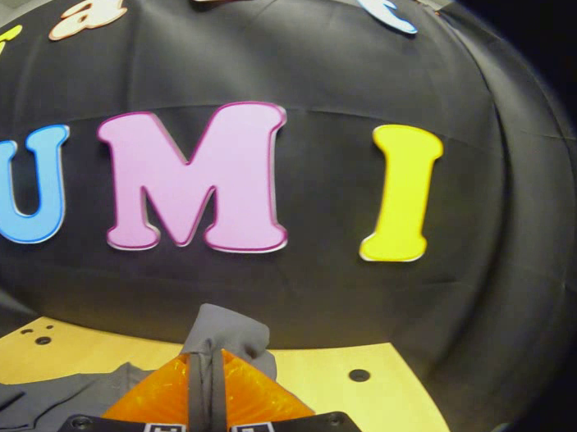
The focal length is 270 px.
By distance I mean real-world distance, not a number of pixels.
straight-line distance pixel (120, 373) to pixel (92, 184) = 468 mm
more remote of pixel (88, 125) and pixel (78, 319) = pixel (78, 319)
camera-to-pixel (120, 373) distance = 375 mm
